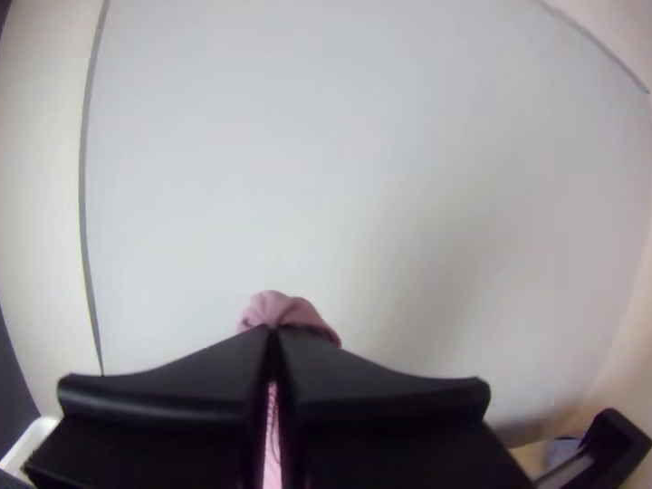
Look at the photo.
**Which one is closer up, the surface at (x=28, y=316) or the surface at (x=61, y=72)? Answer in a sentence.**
The surface at (x=61, y=72) is nearer.

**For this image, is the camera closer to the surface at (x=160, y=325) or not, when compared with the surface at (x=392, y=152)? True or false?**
False

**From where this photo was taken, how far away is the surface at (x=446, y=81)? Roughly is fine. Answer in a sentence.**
The camera is 0.58 m from the surface at (x=446, y=81).

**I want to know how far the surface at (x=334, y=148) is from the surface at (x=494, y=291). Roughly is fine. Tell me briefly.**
~0.51 m

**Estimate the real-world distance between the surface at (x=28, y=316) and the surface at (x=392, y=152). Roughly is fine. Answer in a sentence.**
My estimate is 1.30 m.

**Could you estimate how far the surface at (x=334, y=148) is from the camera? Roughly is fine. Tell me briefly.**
Estimated at 0.61 m.

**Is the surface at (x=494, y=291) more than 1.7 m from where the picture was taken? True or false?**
False

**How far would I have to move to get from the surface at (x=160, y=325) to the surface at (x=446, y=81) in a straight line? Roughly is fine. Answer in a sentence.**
It comes to 0.91 m.

